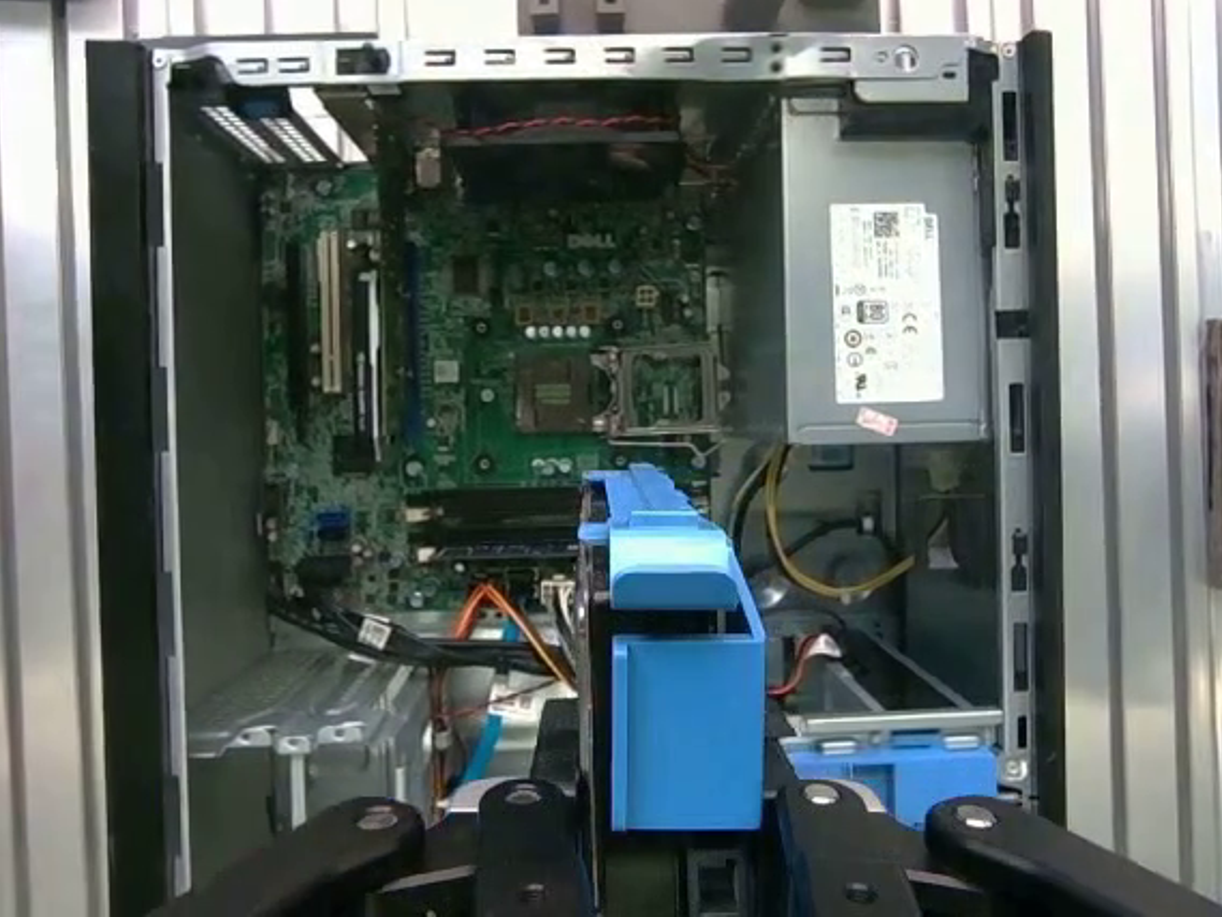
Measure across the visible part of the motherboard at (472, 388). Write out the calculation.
Physical size ≈ 24.6 cm
Opposite edges: (265, 388), (718, 388)
Size in pixels = 718 − 265 = 453 px
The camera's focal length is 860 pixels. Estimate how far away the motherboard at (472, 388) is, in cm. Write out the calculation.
Depth = focal length × physical size ÷ size in pixels = 860 × 24.6 ÷ 453 = 46.7 cm
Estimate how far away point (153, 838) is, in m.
0.31
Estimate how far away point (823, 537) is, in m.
0.48
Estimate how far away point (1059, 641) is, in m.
0.32
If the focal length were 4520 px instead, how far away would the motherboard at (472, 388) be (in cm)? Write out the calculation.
Depth = focal length × physical size ÷ size in pixels = 4520 × 24.6 ÷ 453 = 245.5 cm
